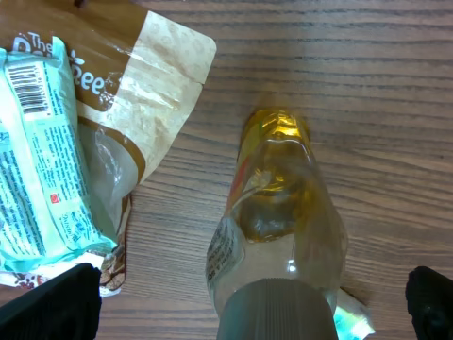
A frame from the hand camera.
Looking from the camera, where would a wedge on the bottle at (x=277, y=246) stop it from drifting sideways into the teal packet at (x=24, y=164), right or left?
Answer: left
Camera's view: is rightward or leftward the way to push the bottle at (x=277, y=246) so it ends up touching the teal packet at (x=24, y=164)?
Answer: leftward
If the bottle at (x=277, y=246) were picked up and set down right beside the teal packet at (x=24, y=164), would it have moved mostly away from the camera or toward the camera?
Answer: away from the camera
